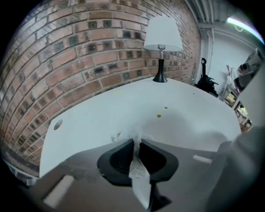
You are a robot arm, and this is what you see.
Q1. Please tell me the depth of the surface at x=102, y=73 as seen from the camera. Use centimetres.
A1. It's roughly 27.1 centimetres from the lens.

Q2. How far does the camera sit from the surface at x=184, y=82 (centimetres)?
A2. About 101.1 centimetres from the camera.

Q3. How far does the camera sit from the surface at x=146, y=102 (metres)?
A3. Depth: 0.211 metres.

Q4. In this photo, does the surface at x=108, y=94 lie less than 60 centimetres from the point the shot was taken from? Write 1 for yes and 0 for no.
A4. 1

